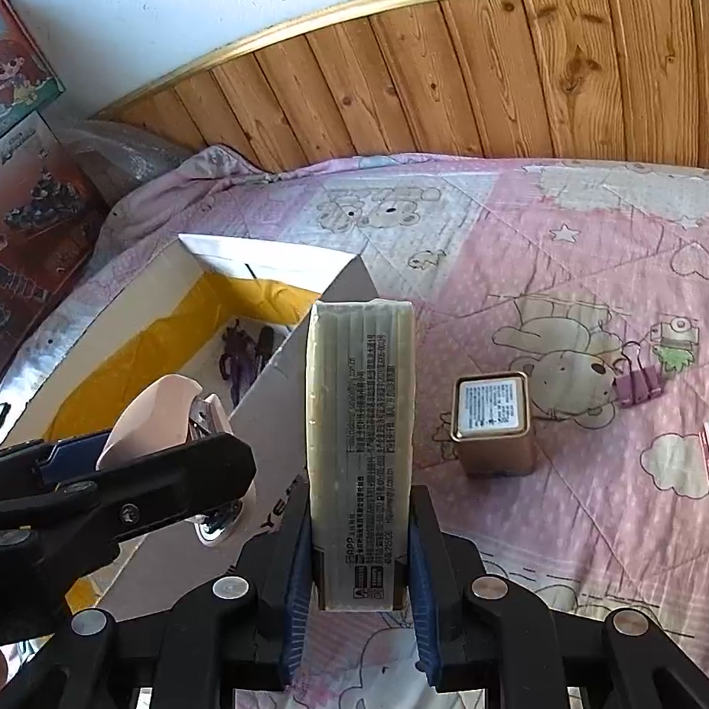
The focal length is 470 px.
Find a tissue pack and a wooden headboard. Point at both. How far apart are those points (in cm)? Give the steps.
Tissue pack: pixel (362, 438), depth ≈ 10.4 cm
Wooden headboard: pixel (587, 80), depth ≈ 39.1 cm
Gap in the image plane ≈ 41.5 cm
Depth gap = 39.1 - 10.4 = 28.7 cm
Total distance = √(gap in the image plane² + depth gap²) = √(41.5² + 28.7²) = 50.5 cm
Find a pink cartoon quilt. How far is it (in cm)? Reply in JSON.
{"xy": [701, 333], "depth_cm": 28.5}
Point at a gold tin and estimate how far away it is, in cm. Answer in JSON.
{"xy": [492, 424], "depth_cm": 26.0}
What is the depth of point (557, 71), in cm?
39.8
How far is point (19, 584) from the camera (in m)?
0.063
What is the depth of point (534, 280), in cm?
37.8
